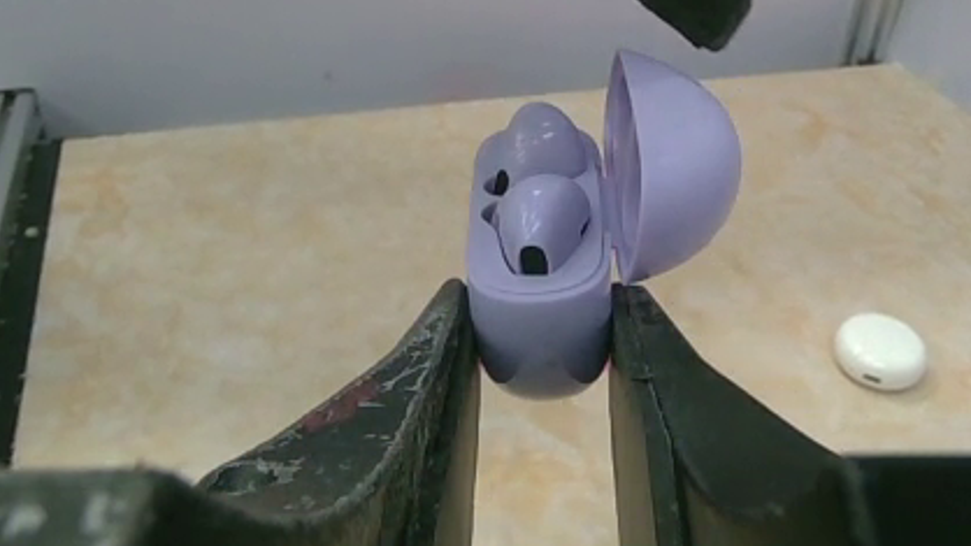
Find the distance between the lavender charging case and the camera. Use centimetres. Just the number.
12.0
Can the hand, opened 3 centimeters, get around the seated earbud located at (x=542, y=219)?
Yes
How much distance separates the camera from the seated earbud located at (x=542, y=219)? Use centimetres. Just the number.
12.4
